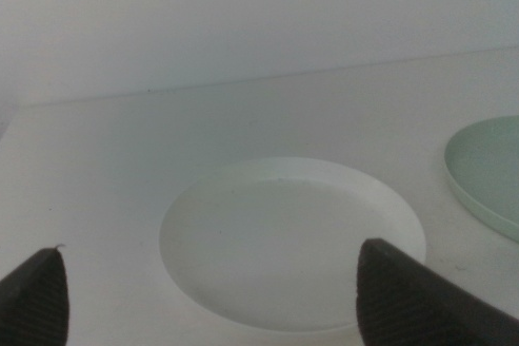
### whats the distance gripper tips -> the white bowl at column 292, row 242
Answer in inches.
9.4 in

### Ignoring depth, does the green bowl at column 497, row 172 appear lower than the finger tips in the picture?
nope

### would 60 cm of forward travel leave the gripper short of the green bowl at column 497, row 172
nope

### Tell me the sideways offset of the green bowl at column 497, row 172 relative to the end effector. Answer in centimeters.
right 24.3 cm

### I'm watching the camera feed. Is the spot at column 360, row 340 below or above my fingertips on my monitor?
below

